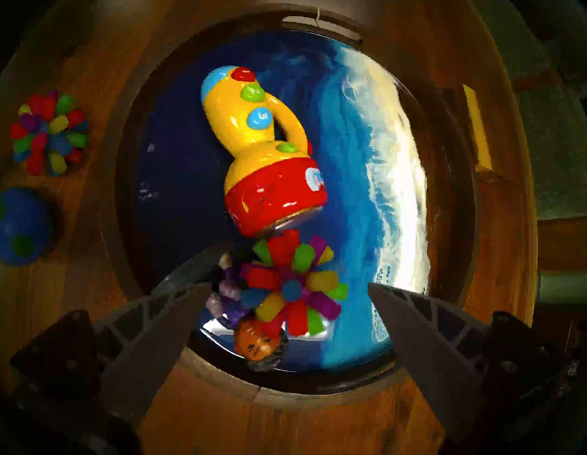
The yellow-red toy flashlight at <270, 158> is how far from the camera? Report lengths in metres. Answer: 0.146
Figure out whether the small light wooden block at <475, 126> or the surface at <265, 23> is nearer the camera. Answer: surface at <265, 23>
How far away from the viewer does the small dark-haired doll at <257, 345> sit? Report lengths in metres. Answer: 0.154
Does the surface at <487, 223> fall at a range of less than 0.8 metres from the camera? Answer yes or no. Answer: Yes
